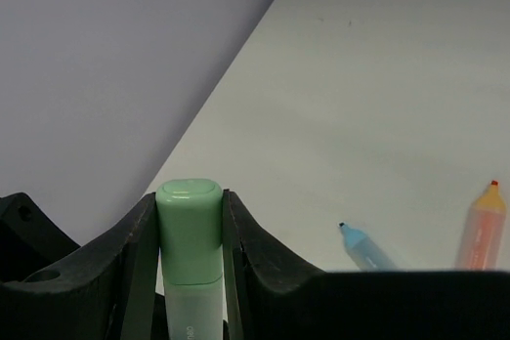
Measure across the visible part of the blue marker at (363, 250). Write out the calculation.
Physical size ≈ 2.5 cm
Opposite edges: (353, 260), (372, 242)
Size in the image = √((372 - 353)² + (260 - 242)²) = 26 px
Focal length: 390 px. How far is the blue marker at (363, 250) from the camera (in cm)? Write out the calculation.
Depth = focal length × physical size / size in the image = 390 × 2.5 / 26 = 37.5 cm
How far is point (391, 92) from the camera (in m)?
0.441
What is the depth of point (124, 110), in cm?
60.6
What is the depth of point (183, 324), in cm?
16.3
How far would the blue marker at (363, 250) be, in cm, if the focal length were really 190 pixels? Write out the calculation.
Depth = focal length × physical size / size in the image = 190 × 2.5 / 26 = 18.3 cm
